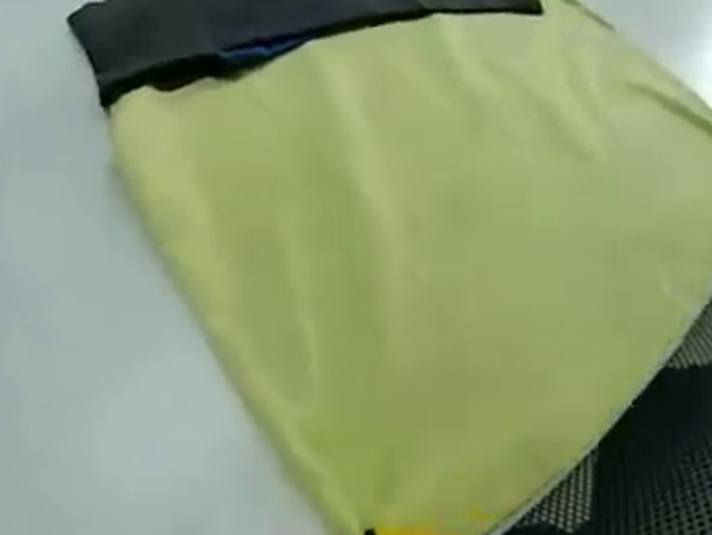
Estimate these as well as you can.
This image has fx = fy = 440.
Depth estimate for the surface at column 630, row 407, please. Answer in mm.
Looks like 135 mm.
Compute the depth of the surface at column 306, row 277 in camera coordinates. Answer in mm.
Looks like 152 mm.
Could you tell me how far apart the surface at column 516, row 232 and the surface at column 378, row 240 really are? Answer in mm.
Around 56 mm.
